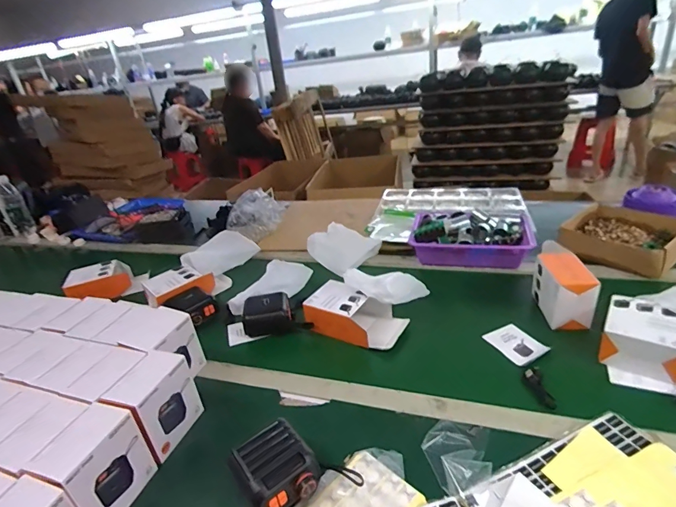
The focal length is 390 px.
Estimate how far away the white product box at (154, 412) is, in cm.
56.4
